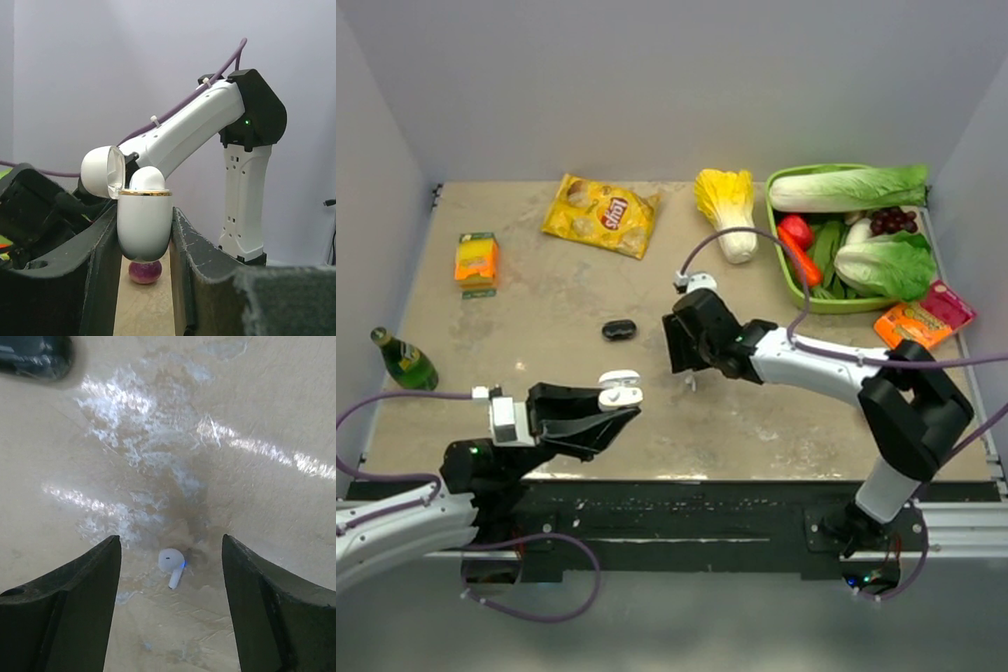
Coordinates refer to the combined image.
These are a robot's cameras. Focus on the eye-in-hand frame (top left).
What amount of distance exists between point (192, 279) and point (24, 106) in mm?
1002

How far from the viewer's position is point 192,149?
1.150 feet

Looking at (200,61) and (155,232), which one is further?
(200,61)

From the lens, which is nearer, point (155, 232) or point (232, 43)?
point (155, 232)

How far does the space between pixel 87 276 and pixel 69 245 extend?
26mm

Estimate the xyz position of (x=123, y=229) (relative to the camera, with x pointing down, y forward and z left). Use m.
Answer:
(0.025, 0.112, 0.018)

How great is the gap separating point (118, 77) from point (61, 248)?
79.5cm

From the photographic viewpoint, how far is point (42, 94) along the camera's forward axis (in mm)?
883

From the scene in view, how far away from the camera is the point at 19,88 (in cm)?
90.0

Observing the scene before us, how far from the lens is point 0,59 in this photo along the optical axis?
840 millimetres

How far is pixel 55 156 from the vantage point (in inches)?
35.38

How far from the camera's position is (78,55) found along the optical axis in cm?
83.6

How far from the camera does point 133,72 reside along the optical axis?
80.3cm

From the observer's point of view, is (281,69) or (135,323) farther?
(281,69)

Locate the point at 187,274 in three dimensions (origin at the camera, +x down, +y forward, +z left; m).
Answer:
(0.026, 0.067, -0.005)

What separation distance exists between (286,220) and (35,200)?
68.7 centimetres

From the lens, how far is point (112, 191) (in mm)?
133
